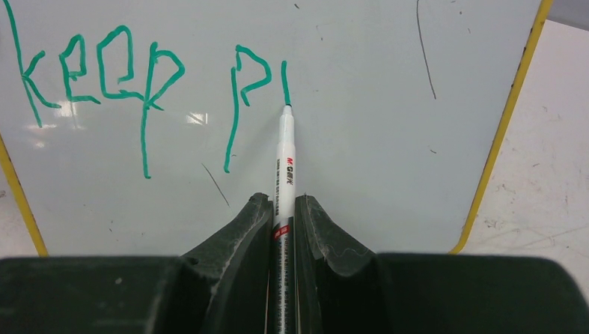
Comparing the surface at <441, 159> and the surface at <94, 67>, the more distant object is the surface at <441, 159>.
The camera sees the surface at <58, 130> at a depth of one hundred seventy-eight millimetres.
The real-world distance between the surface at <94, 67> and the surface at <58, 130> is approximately forty-five millimetres.
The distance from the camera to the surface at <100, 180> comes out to one hundred ninety-five millimetres.
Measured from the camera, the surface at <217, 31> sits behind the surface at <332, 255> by eighty millimetres.
